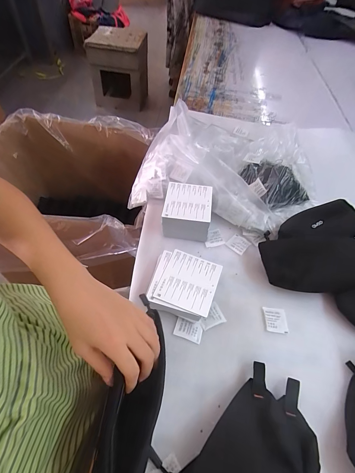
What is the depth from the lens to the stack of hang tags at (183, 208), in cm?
52.3
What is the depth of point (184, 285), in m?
0.421
